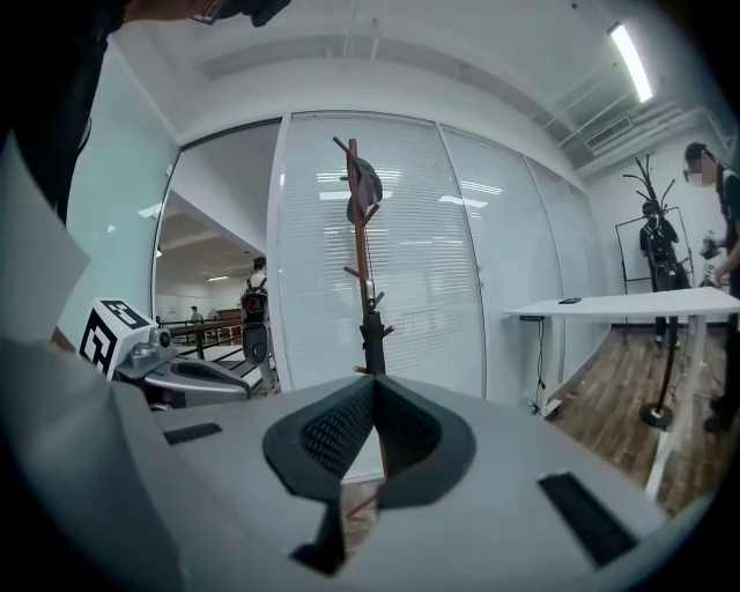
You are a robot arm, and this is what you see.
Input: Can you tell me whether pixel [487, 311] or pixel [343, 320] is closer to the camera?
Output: pixel [343, 320]
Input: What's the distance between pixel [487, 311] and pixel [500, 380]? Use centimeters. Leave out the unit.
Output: 47.1
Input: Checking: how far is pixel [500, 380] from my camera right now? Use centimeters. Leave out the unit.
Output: 89.0
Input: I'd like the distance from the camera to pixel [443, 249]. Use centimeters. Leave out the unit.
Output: 88.5
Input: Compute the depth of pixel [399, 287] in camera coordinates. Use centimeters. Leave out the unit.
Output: 83.4
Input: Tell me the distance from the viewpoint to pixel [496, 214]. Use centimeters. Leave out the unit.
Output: 97.3
